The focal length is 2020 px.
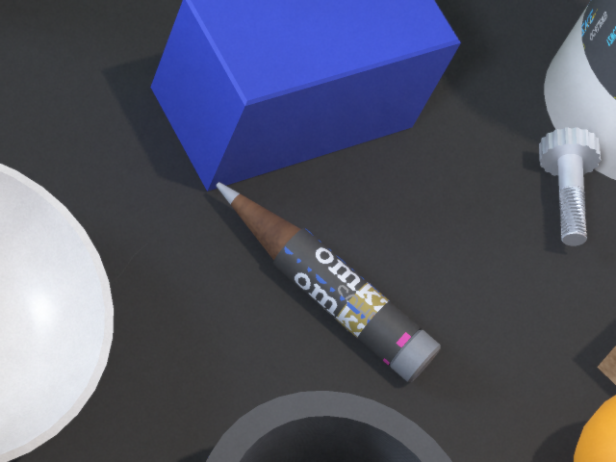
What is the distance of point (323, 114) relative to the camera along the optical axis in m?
0.743

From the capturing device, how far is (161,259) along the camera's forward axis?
0.733 metres

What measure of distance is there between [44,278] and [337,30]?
140 millimetres

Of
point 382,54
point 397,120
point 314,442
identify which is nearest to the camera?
point 314,442

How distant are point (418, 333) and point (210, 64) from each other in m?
0.122

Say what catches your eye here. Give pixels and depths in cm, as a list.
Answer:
- marker (339, 289): 72.8 cm

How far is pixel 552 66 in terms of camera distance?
82.1 cm

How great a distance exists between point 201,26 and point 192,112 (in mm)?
40

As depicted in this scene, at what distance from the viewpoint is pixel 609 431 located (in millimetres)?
694

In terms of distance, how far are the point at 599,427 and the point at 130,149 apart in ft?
0.662

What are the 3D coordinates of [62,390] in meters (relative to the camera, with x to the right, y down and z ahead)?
(-0.082, 0.053, 0.675)

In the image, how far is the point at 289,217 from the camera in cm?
75.8

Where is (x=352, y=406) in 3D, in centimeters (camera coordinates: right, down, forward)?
(1.5, 5.8, 66.8)

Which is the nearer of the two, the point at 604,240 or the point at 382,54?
the point at 382,54

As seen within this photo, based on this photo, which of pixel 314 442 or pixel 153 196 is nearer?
pixel 314 442

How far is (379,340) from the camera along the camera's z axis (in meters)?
0.725

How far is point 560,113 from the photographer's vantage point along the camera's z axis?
2.657 feet

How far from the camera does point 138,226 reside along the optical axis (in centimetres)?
73.8
